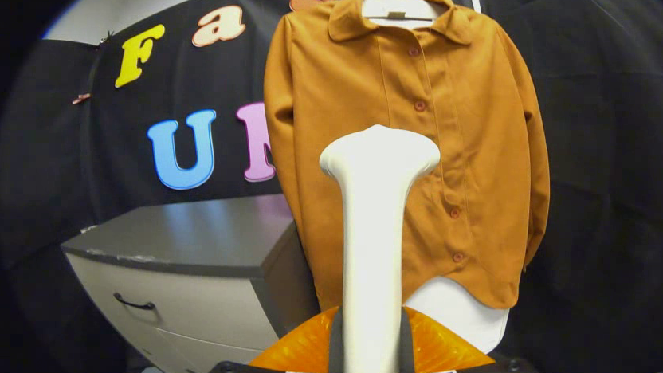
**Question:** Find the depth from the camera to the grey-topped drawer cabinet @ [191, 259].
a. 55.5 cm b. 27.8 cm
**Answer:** b.

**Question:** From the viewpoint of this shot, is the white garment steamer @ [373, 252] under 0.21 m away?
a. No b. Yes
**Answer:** b.

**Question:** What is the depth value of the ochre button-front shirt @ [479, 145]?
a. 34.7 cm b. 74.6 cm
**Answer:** a.

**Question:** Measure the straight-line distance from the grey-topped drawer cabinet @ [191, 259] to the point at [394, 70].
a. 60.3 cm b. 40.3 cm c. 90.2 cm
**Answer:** b.

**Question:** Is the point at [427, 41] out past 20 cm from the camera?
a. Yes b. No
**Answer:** a.

